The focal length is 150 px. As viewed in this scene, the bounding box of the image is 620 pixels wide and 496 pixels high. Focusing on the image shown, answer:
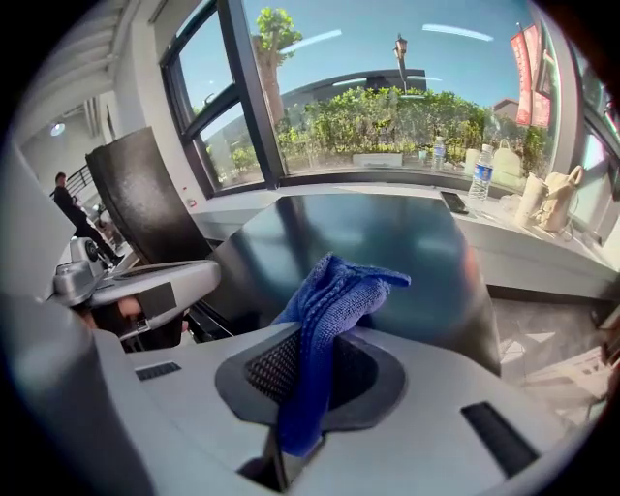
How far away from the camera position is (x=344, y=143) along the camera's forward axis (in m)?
0.668

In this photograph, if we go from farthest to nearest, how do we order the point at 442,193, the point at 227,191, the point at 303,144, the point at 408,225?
the point at 227,191
the point at 303,144
the point at 442,193
the point at 408,225

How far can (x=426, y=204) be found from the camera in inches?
9.83

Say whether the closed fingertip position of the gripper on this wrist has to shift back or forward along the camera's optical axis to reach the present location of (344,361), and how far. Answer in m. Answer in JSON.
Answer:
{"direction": "back", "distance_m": 0.031}

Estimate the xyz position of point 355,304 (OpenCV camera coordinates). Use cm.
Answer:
(2.6, 3.4, 8.9)

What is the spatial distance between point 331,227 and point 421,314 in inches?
7.22

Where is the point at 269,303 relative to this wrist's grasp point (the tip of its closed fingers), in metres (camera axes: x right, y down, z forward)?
(-0.045, 0.008, 0.056)

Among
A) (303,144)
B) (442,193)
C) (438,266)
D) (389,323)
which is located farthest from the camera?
(303,144)

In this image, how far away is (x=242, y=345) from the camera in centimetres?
6.4

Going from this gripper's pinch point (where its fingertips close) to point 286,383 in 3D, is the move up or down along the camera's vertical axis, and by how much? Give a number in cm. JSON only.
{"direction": "down", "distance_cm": 3.2}

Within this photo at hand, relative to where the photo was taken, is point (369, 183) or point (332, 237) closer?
point (332, 237)

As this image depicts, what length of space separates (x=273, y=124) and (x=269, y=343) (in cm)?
104.9

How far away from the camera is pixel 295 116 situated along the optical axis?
2.108ft

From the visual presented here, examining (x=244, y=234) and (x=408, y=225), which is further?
(x=244, y=234)

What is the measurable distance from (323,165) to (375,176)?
12.65 inches

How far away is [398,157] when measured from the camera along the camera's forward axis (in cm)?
60.7

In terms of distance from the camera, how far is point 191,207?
1.110m

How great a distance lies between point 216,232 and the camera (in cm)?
108.0

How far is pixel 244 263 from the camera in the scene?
22.5cm

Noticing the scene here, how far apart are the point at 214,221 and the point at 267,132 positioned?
71.7 cm

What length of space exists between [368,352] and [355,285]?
44 mm

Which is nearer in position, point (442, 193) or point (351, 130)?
point (442, 193)

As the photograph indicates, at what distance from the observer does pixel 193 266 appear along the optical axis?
99 mm

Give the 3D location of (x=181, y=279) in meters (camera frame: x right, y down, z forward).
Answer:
(-0.097, 0.021, 0.085)

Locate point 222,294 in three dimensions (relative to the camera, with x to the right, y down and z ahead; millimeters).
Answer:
(-131, 61, 185)

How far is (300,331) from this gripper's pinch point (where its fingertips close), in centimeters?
2.0

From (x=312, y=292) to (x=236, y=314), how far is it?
0.116m
